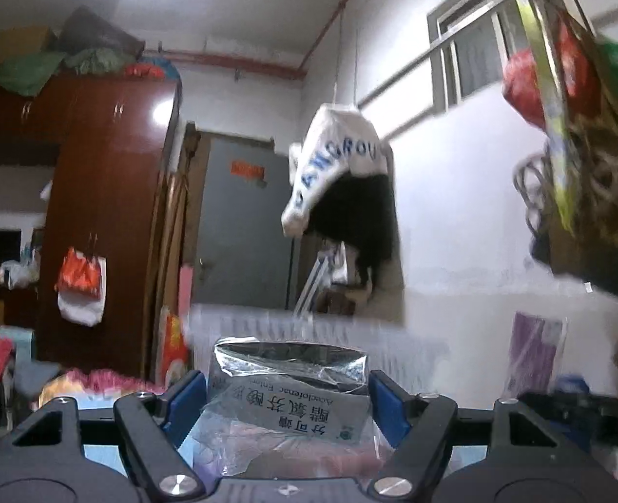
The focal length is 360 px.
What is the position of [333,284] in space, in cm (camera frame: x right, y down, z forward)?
(11.1, 14.9, 166.7)

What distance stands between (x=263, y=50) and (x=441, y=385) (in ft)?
10.55

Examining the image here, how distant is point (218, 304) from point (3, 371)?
2.05 metres

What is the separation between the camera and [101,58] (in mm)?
2201

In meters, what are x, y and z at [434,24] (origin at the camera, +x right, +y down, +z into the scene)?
(0.589, -1.072, 1.385)

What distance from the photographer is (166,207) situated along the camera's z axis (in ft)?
8.82

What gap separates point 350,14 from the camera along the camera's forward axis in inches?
90.58

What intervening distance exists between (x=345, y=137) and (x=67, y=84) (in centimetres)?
220.1

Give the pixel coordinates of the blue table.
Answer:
[99,450]

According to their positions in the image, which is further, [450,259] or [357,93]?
[357,93]

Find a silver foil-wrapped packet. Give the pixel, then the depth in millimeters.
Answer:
(290,391), 126 millimeters

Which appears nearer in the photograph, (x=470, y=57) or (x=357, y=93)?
(x=470, y=57)

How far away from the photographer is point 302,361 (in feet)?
0.47

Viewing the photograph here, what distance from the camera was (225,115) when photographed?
308.7cm

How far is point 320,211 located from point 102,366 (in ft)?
5.95

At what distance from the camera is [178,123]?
2922 mm

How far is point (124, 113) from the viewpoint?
2.27m

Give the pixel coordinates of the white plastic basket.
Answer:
(309,338)

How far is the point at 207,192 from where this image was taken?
2.76 m
